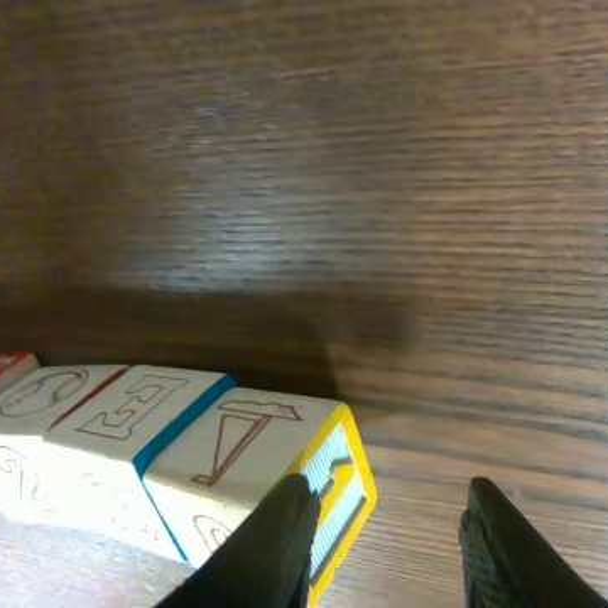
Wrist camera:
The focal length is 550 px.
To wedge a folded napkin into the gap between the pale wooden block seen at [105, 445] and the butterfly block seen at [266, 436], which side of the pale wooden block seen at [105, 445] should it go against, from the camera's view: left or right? right
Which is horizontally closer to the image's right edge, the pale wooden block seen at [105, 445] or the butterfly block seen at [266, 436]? the butterfly block
